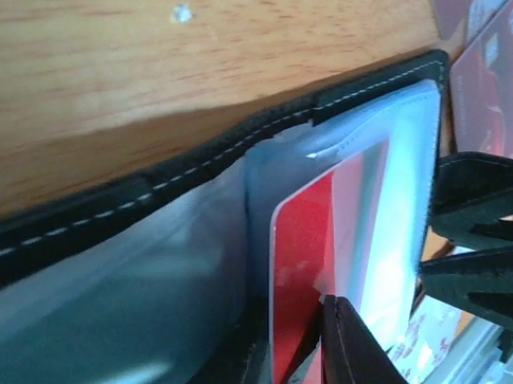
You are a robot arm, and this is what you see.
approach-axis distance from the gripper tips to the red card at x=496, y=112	9.6 cm
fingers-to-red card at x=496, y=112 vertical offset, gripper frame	up: 2.0 cm
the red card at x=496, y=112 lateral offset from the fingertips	right: 8.1 cm
